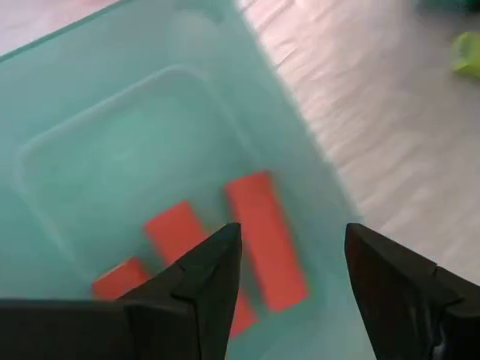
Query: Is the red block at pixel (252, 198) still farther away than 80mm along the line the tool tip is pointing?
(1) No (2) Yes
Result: 1
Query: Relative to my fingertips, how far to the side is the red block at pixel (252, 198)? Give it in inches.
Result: left: 0.4in
